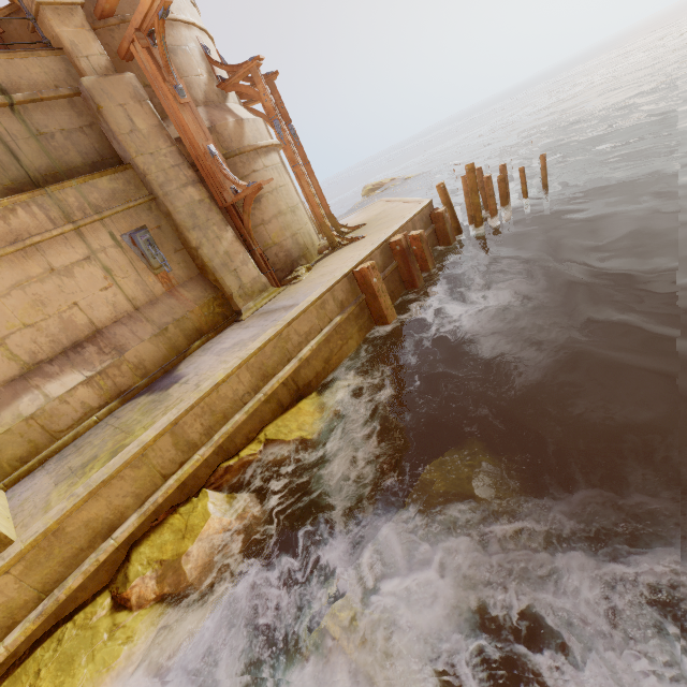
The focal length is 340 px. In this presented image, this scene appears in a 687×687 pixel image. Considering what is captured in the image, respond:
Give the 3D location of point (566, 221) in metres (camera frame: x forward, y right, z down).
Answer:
(11.06, 7.17, -3.92)

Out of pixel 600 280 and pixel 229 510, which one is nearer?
pixel 229 510

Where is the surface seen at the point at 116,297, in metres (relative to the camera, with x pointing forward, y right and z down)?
(6.85, -4.53, -0.91)

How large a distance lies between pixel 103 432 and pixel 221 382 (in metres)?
2.20

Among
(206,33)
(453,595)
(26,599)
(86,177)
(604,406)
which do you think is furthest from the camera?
(206,33)

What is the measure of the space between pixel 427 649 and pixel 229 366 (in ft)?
14.3

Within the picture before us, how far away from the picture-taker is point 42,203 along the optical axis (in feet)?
19.9

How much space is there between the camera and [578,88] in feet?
157

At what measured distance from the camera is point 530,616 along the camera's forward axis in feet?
9.94

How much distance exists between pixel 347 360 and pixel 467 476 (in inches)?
152

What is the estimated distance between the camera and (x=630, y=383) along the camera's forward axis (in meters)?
5.09

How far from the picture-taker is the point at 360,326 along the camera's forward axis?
800 cm

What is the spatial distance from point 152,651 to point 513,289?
31.4 feet

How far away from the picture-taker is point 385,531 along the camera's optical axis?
4.76 m

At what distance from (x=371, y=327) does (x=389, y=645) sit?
607 cm

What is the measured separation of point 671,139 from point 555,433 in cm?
1600

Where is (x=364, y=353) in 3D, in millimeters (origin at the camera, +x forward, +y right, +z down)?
(8086, 493, 240)

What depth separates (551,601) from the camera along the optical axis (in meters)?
3.07

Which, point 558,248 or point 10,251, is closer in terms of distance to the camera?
point 10,251

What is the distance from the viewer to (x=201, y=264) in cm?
789

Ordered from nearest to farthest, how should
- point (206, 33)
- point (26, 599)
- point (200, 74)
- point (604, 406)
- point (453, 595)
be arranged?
point (453, 595) < point (26, 599) < point (604, 406) < point (200, 74) < point (206, 33)

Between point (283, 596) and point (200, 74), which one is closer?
point (283, 596)

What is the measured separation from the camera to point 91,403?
617cm
